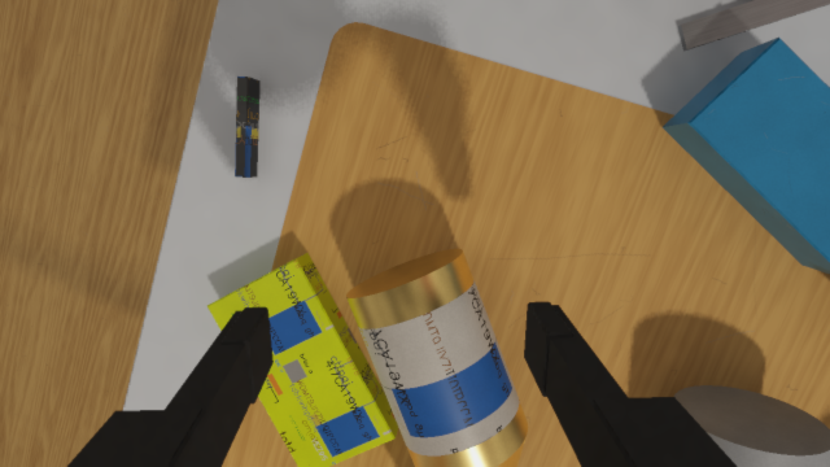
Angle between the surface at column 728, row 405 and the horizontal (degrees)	90
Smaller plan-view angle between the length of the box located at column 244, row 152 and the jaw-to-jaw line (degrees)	85
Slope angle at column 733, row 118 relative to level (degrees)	0
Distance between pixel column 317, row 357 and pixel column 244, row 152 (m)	0.11
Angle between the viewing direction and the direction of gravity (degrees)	11
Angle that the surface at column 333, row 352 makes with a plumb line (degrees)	90
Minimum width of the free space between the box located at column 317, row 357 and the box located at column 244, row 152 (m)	0.05
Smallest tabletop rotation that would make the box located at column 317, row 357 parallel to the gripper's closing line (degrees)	63
